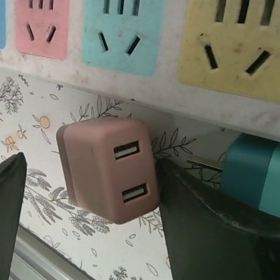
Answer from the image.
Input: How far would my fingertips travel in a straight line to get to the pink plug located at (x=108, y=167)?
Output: ~0.8 in
